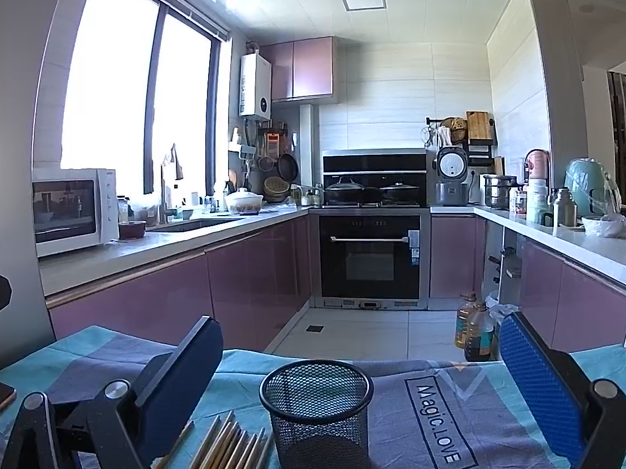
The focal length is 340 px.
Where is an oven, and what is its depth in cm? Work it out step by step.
Pixel: (373, 262)
Edge pixels: (317, 258), (428, 258)
Size in the image = 428 - 317 = 111 px
True size ≈ 83.8 cm
Distance = focal length * true size / size in the image = 340 * 83.8 / 111 = 256.7 cm
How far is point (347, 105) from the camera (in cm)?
298.2
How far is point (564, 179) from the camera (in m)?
1.645
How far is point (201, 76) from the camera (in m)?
2.224
